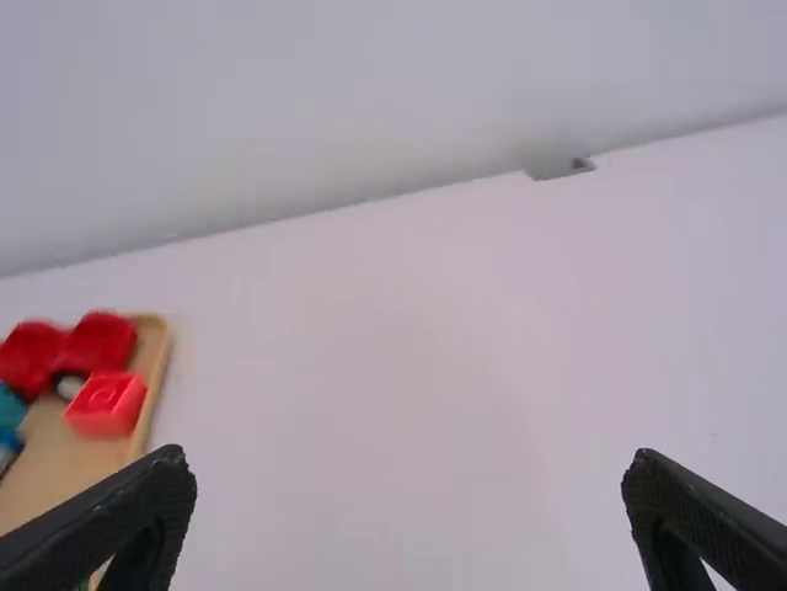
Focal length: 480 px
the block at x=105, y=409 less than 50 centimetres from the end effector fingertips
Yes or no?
Yes.

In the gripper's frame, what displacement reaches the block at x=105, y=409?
Left by 17.3 centimetres; down by 10.5 centimetres; forward by 14.9 centimetres.

